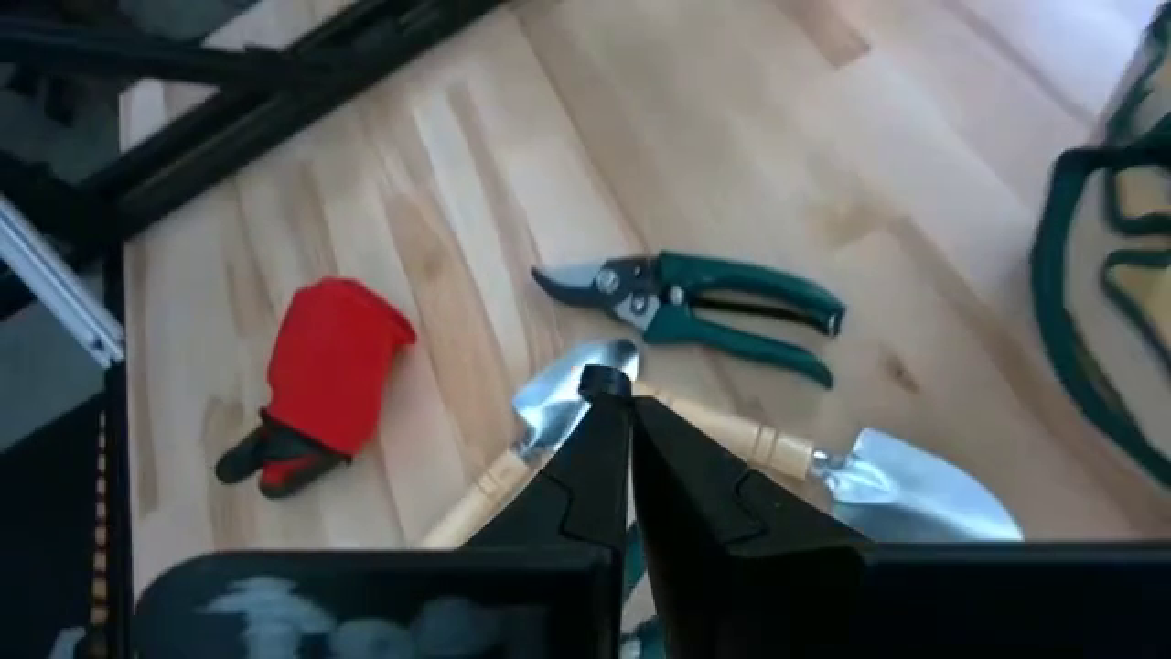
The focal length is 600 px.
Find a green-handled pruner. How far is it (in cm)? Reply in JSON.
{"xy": [648, 290], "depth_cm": 30.5}
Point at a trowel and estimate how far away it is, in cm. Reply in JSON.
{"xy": [904, 495], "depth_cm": 24.4}
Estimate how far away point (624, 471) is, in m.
0.076
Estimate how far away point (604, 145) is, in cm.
36.2
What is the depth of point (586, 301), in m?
0.323
